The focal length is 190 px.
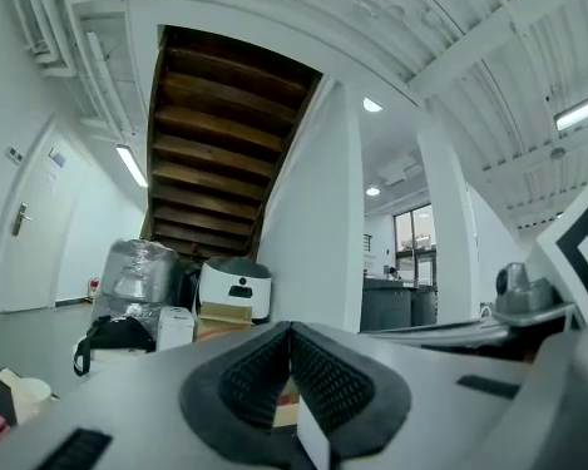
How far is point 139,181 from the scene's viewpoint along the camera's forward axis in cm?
260.6

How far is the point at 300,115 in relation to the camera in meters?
1.438

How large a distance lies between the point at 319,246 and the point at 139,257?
3.958 feet

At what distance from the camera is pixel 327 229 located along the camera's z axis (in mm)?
1026

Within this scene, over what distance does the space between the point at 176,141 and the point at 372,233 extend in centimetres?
639.7

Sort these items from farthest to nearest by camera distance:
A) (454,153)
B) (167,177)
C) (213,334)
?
(167,177) > (454,153) > (213,334)

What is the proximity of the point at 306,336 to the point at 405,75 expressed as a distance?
201.6 cm

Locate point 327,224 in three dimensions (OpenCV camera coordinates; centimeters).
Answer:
(18.7, -5.5, 103.8)

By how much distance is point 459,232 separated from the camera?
1.055 meters

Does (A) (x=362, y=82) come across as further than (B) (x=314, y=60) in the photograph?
Yes

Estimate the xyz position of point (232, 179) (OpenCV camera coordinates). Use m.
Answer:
(-0.629, -0.567, 1.841)

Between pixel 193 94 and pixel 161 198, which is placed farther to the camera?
pixel 161 198

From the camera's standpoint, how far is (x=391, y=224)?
687.1 centimetres

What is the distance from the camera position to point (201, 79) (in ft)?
3.806

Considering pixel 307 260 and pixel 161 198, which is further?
pixel 161 198

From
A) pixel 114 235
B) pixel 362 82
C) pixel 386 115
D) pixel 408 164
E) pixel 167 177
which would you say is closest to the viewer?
pixel 362 82

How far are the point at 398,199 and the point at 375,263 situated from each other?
2576 millimetres

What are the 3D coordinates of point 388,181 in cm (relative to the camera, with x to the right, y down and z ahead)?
(326.2, -186.0, 605.3)

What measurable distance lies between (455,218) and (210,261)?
5.892ft

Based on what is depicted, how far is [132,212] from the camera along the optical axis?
11.386ft

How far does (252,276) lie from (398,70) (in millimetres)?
2038

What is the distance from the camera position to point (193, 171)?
167.9 centimetres

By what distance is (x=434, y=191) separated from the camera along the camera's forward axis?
4.191ft
